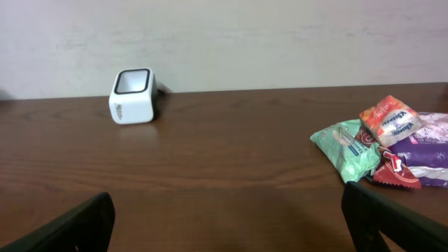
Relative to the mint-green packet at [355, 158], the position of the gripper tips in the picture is lower.
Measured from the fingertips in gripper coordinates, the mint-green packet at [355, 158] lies 177 mm to the right, 95 mm down and 186 mm forward.
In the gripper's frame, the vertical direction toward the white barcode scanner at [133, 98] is down.
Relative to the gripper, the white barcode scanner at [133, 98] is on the left.
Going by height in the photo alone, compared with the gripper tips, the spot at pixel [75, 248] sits lower.
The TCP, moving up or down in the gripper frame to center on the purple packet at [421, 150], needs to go 76 mm down.
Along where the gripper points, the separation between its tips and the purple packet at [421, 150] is 177 mm.
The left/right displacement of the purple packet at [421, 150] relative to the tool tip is 252 mm to the right.
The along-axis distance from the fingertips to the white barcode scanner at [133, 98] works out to 373 mm.
